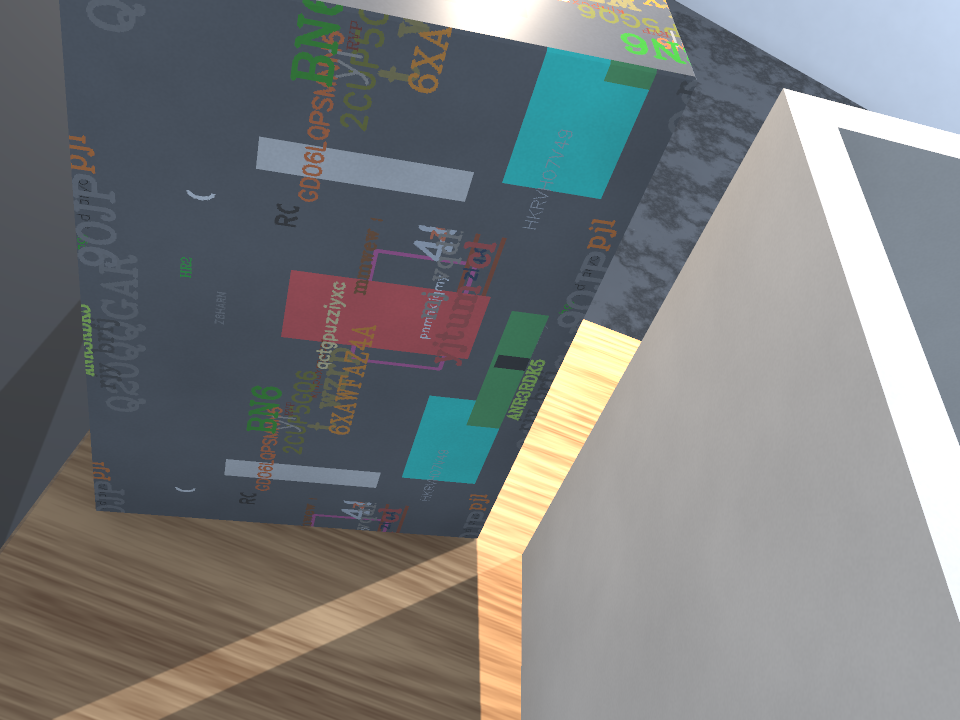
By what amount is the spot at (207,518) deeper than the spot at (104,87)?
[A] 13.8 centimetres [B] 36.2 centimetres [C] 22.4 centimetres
A
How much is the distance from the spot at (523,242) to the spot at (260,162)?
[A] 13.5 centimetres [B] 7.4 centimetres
B
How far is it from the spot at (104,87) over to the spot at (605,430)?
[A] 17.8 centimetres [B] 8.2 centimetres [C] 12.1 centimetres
A
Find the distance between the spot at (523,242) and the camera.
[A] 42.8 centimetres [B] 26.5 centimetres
B
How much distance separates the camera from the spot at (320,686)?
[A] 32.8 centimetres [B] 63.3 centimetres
A
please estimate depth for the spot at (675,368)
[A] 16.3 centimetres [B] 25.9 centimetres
B
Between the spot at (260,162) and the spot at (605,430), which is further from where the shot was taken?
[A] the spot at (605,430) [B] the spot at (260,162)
A
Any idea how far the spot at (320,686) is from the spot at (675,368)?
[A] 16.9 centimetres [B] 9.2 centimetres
A
